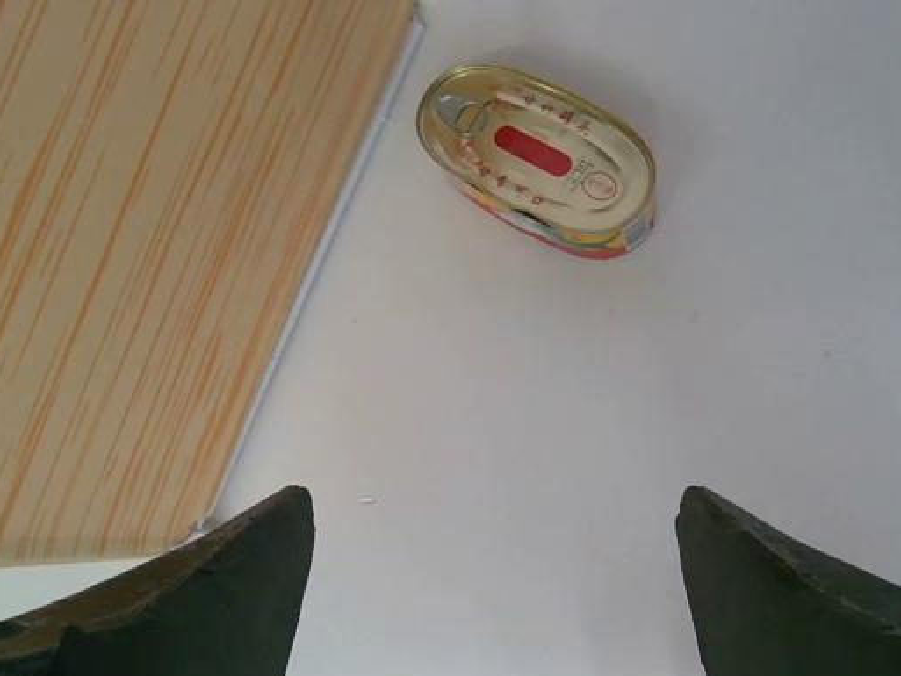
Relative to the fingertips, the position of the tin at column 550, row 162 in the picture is higher.
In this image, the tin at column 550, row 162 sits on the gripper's right.
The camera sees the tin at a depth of 37 cm.
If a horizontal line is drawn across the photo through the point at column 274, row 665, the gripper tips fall above it.
